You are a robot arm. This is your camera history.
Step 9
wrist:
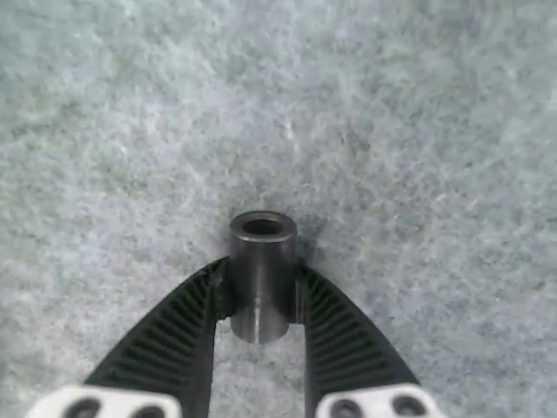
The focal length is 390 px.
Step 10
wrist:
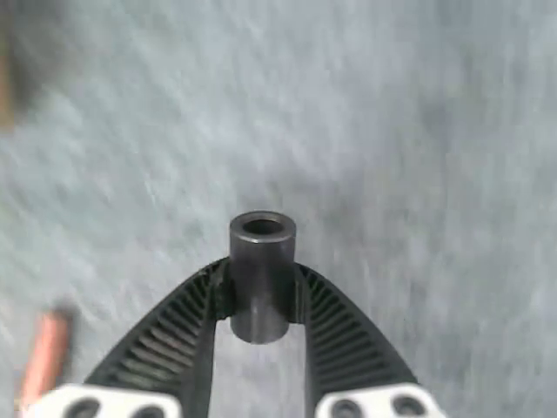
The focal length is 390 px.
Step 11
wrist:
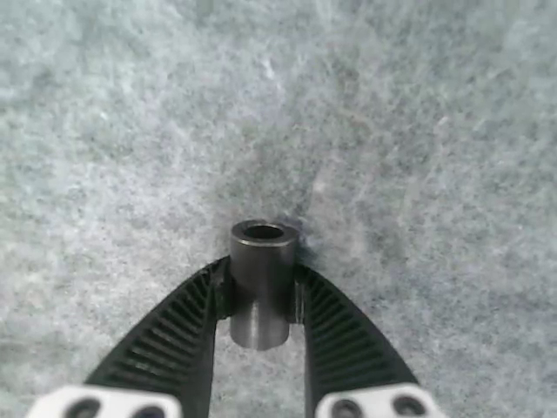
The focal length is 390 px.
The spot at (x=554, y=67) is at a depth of 104mm.
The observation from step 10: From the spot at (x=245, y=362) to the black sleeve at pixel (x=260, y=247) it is 84mm.
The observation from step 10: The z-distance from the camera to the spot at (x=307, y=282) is 118mm.
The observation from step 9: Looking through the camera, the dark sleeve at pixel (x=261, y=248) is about 104mm away.
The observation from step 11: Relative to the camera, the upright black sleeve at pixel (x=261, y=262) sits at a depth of 106mm.
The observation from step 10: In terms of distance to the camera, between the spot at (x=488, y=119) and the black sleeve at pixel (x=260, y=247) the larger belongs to the spot at (x=488, y=119).
